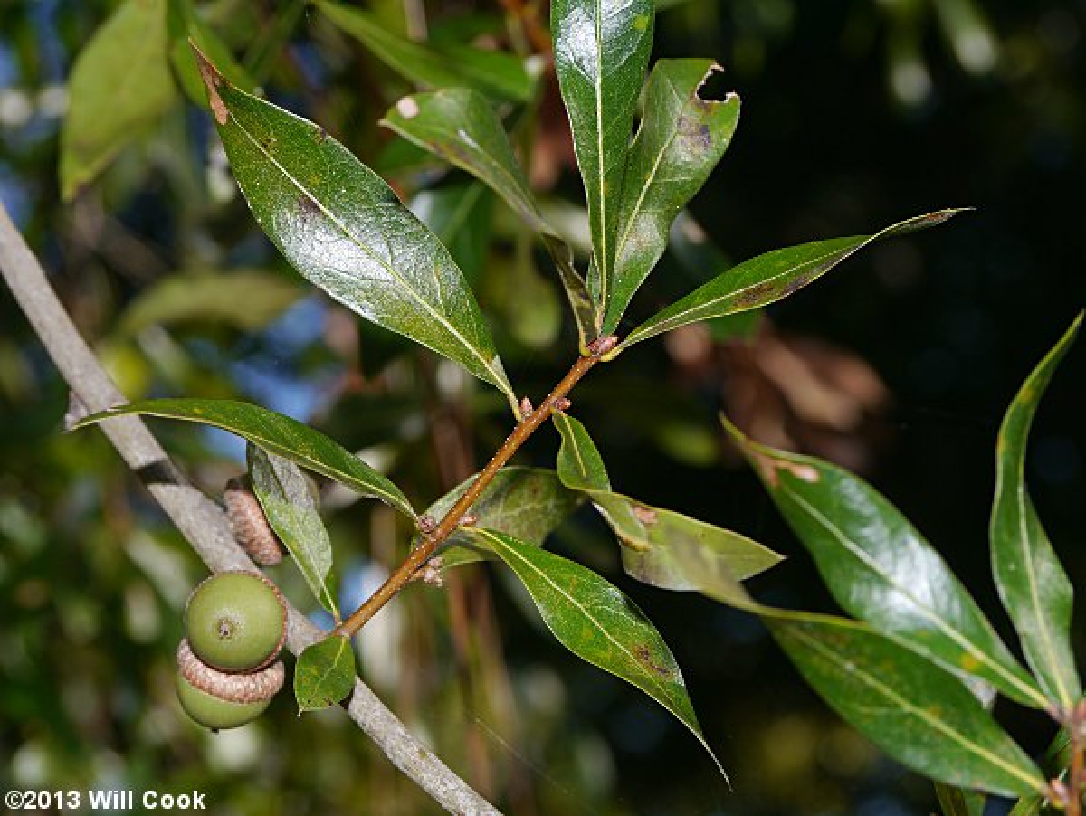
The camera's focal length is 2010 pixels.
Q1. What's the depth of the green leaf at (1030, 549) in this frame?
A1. approximately 25.2 centimeters

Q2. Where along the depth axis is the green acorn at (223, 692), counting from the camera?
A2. approximately 26.7 centimeters

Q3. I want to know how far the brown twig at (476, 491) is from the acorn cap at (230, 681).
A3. approximately 4.6 centimeters

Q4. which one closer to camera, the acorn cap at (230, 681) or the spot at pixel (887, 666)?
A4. the spot at pixel (887, 666)

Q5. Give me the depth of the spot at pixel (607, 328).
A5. approximately 25.8 centimeters

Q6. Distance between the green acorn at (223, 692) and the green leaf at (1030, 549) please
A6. approximately 10.7 centimeters

